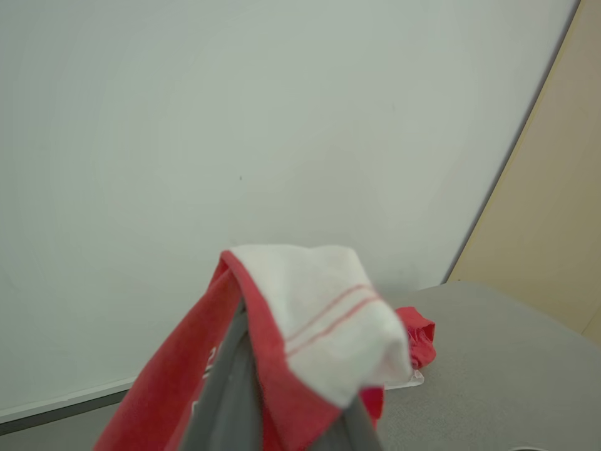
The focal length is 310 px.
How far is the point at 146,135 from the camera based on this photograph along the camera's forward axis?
1.715ft

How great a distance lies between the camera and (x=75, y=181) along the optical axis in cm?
47.5

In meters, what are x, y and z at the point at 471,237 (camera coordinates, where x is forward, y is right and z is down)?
(1.467, 0.775, 0.054)

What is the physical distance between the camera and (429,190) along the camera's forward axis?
1190 mm

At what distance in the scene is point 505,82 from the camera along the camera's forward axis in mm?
1216

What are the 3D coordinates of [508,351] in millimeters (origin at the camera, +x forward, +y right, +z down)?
(727, 475, 289)

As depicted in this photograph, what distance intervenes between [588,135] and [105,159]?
152.2 centimetres

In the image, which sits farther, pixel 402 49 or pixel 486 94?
pixel 486 94

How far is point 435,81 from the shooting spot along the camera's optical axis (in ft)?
3.147

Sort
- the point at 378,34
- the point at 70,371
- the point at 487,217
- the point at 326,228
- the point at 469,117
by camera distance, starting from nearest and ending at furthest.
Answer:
the point at 70,371 → the point at 378,34 → the point at 326,228 → the point at 469,117 → the point at 487,217

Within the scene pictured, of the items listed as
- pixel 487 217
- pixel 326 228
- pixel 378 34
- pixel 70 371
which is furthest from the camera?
pixel 487 217

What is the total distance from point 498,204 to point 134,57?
4.752 ft

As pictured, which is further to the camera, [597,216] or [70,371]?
[597,216]

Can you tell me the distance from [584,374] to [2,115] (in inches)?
47.43

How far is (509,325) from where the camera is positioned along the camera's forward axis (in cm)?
83.0

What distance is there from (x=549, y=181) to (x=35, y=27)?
1.586 metres

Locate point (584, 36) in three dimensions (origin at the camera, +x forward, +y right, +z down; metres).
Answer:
(1.141, 0.998, -0.665)

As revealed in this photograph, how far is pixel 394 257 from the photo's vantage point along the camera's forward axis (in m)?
1.235

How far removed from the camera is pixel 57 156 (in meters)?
0.448

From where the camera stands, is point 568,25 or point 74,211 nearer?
point 74,211

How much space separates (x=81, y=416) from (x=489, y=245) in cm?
159.0

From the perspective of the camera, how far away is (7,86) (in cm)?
38.0

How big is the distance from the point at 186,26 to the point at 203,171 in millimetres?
249
